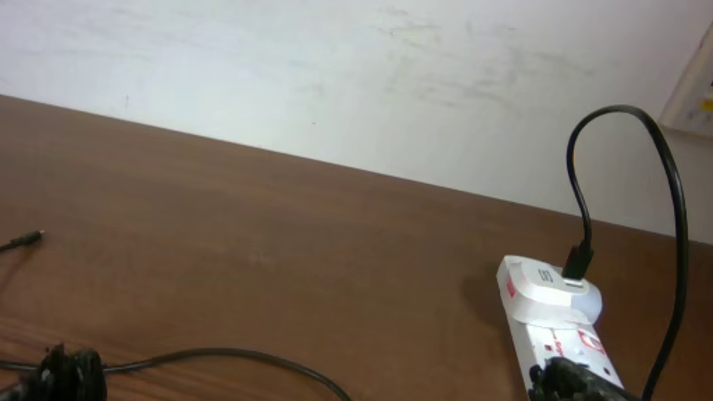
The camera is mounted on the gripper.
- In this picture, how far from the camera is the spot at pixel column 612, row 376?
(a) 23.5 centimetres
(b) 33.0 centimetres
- (b)
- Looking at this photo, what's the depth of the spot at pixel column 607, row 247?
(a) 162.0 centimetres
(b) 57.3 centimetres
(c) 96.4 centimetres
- (b)
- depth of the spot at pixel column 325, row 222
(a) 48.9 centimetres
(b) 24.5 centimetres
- (a)
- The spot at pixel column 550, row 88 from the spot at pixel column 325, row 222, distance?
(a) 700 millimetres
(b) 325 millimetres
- (b)
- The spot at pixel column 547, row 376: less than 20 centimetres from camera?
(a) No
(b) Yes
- (b)
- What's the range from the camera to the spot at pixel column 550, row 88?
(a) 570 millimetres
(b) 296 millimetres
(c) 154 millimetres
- (a)
